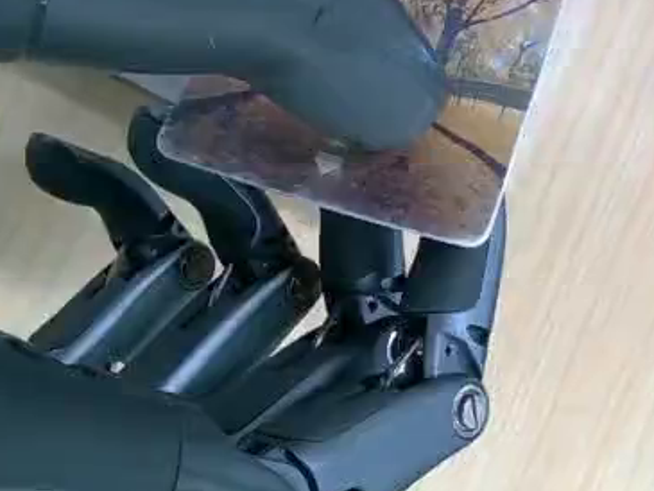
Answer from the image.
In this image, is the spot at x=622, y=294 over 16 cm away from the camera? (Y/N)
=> Y
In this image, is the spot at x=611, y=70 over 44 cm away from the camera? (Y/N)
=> N
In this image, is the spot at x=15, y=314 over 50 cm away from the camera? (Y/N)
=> N
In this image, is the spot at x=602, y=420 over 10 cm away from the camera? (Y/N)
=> Y
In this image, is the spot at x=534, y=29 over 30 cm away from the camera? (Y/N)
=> N
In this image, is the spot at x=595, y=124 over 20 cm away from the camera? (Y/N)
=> Y
